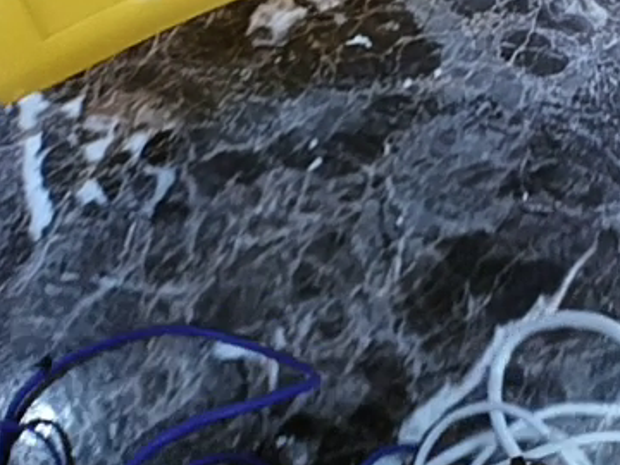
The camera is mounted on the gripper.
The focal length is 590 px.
the depth at the surface at column 35, row 114, in inches?
Answer: The surface at column 35, row 114 sits 5.3 inches from the camera.
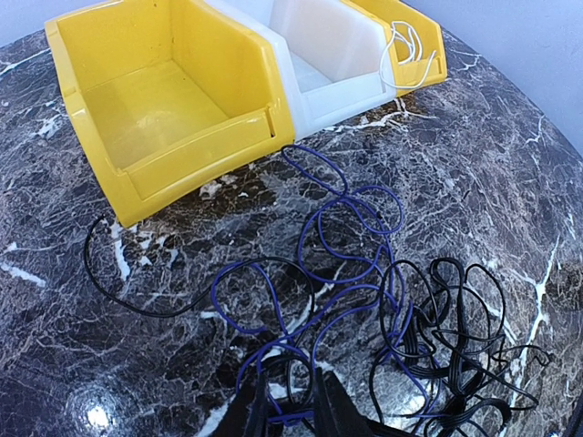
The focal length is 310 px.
the depth at the surface at column 76, row 24, in inches?
Answer: The surface at column 76, row 24 sits 6.8 inches from the camera.
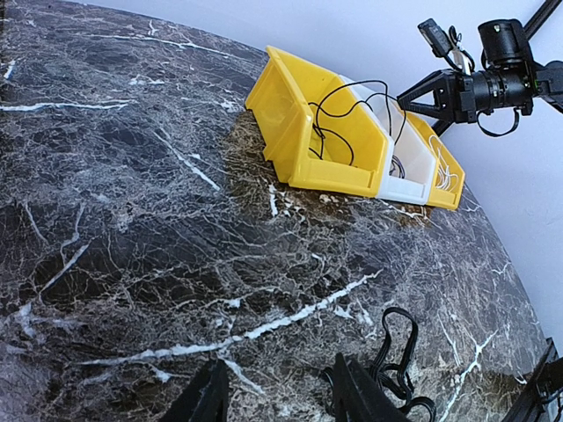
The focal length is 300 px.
the depth at the surface at column 120, row 302, in inches?
Answer: The surface at column 120, row 302 sits 6.3 inches from the camera.
